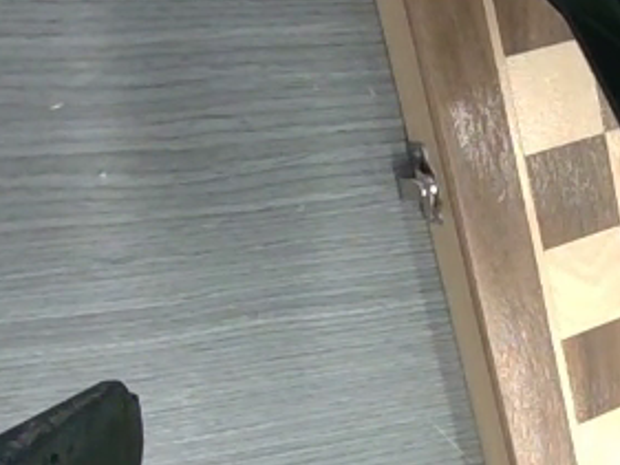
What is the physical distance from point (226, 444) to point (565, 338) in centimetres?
11.3

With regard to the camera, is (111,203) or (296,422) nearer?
(111,203)

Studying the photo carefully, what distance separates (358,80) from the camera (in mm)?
300

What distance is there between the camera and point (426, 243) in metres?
0.31

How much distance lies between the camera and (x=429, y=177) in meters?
0.29

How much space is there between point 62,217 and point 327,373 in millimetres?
94

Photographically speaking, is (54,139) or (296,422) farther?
(296,422)

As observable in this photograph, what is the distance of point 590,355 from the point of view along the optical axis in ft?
1.00

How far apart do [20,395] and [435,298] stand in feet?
0.43

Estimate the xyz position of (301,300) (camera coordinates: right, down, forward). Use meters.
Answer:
(-0.002, 0.022, 0.302)

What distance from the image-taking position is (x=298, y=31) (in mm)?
293

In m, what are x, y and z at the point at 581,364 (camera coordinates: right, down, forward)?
(0.090, 0.044, 0.305)

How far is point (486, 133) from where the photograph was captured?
28.6 cm

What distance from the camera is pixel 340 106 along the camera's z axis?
0.30m

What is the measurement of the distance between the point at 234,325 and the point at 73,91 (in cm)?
8.2

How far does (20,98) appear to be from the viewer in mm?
274

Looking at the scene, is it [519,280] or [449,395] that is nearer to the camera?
[519,280]

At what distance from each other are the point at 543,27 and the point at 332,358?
0.402ft

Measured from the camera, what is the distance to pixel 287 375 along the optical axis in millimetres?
303

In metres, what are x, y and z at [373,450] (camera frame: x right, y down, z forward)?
(0.022, 0.073, 0.315)

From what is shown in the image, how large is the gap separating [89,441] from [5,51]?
16.9 cm
